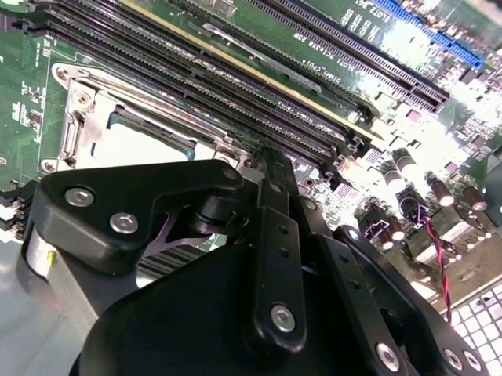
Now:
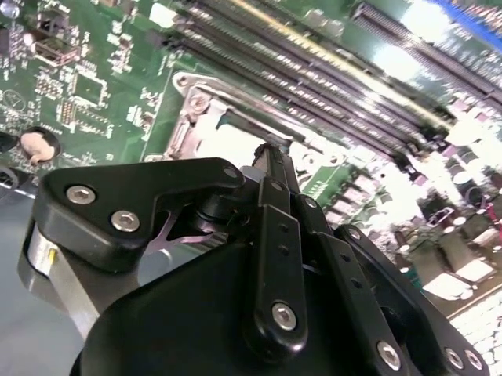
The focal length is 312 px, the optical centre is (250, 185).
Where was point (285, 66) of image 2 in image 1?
[178, 54]
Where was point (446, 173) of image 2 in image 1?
[382, 180]
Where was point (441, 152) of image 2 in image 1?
[363, 156]
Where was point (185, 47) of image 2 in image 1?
[53, 31]
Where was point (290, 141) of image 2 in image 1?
[195, 143]
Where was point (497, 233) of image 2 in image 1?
[438, 251]
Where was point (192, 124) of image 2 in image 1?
[81, 124]
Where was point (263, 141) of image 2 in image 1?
[163, 142]
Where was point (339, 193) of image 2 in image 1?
hidden
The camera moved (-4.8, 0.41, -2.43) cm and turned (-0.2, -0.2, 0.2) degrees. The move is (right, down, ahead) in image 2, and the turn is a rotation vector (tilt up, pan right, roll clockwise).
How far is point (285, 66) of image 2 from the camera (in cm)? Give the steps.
Same point in image 1: (178, 54)
Lens distortion: small
Corrected for the turn = (178, 54) rotated by (0.2, 0.2, -0.2) degrees = (179, 53)
Shift in x = 179 - 285 = -106 px
Pixels from centre = 179 - 250 = -71 px
Depth = (focal length * move right - pixels from centre * move ahead) / shift = (312 * (-4.8) - (-71) * (-2.43)) / (-106) = (-1497.6 - 172.53) / (-106) = -1670.13 / (-106) = 15.8 cm
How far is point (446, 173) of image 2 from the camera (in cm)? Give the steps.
Same point in image 1: (382, 180)
Lens distortion: small
Corrected for the turn = (382, 180) rotated by (0.2, 0.2, -0.2) degrees = (383, 178)
Shift in x = 383 - 446 = -63 px
Pixels from centre = 383 - 250 = 133 px
Depth = (focal length * move right - pixels from centre * move ahead) / shift = (312 * (-4.8) - 133 * (-2.43)) / (-63) = (-1497.6 - (-323.19)) / (-63) = -1174.41 / (-63) = 18.6 cm
